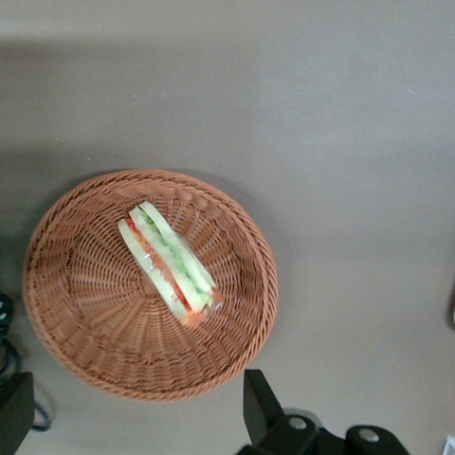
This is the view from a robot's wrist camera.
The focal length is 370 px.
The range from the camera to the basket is 46.5 cm.
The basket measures 29.0 cm across.
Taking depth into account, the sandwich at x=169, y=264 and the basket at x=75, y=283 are 16.1 cm apart.
